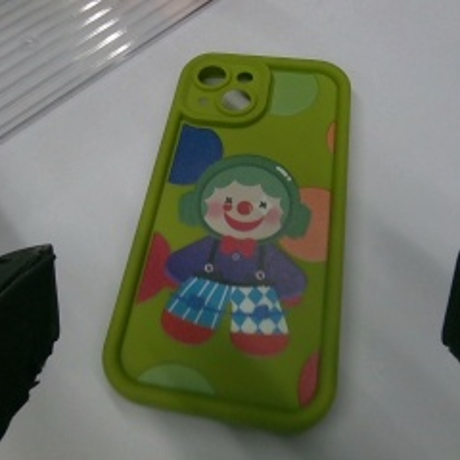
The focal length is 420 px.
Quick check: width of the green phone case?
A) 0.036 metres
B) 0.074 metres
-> B
